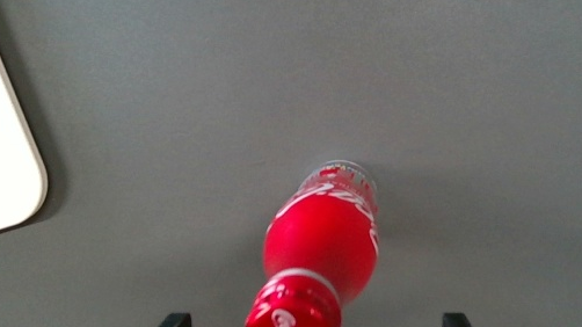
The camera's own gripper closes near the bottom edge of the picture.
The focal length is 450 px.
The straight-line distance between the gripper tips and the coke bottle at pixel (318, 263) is 2 cm.
